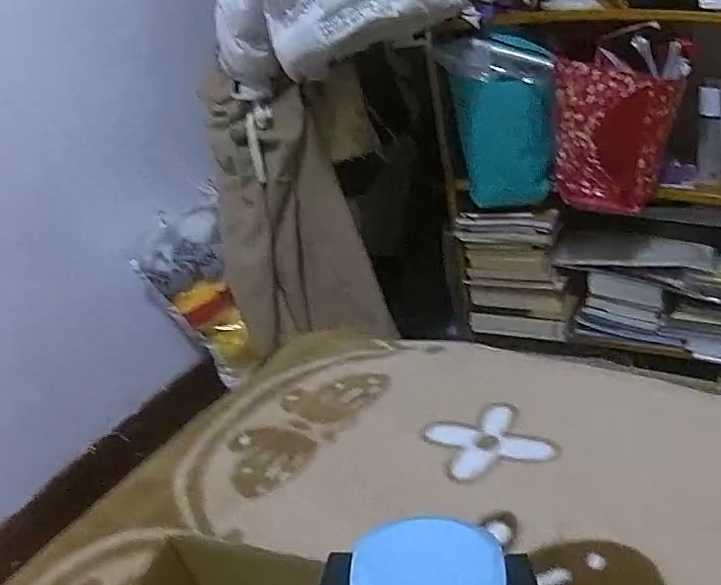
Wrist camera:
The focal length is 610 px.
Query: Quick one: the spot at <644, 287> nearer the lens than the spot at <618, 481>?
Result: No
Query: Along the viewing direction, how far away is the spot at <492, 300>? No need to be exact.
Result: 1226 mm
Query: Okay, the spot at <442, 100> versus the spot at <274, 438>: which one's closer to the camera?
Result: The spot at <274, 438>
